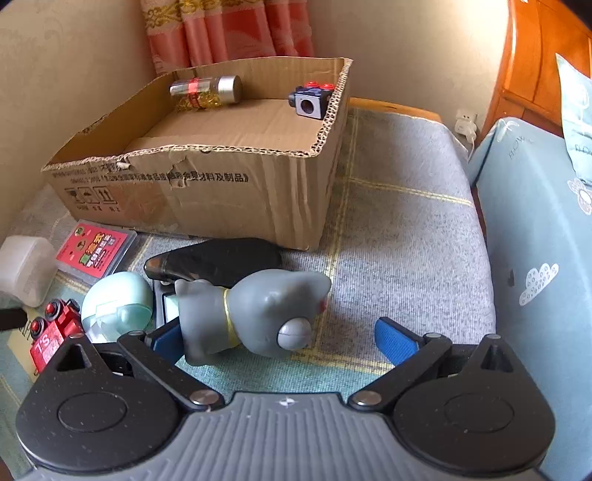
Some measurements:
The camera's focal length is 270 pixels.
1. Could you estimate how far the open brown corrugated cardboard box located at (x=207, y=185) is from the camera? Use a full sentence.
The depth at the open brown corrugated cardboard box located at (x=207, y=185) is 148 mm.
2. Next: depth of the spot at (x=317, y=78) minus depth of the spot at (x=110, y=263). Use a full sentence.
The distance from the camera to the spot at (x=317, y=78) minus the distance to the spot at (x=110, y=263) comes out to 106 mm.
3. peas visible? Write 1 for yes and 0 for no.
0
